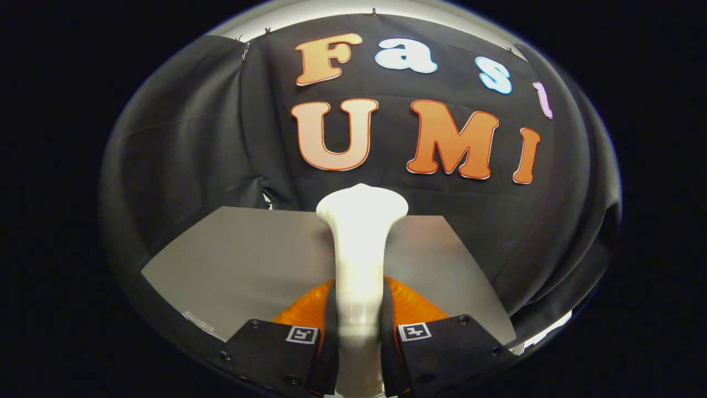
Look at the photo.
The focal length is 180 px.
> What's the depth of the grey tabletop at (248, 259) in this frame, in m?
Its depth is about 0.213 metres.
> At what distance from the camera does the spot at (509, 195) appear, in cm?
59.9 centimetres, roughly.
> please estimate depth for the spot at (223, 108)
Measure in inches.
That's 19.3 inches.
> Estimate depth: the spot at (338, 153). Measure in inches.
27.1 inches, roughly.
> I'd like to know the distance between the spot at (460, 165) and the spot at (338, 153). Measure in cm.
Somewhere around 48.5 centimetres.
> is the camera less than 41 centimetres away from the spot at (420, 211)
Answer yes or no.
no
